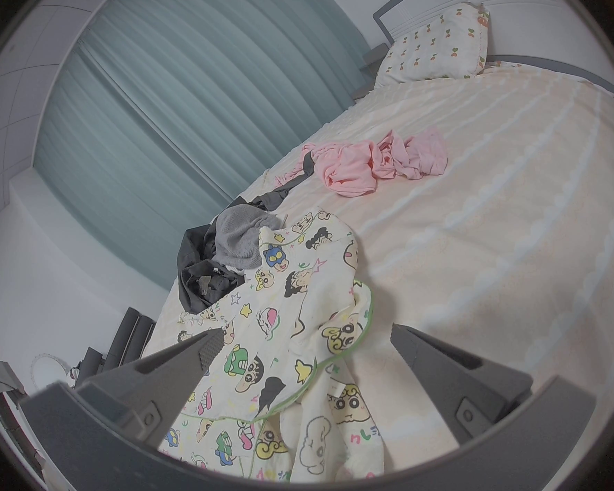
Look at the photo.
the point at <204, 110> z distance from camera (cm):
100.5
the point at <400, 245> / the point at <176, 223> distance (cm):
191.4
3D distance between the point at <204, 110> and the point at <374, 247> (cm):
152.5
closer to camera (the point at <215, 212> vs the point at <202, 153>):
point at <202, 153>
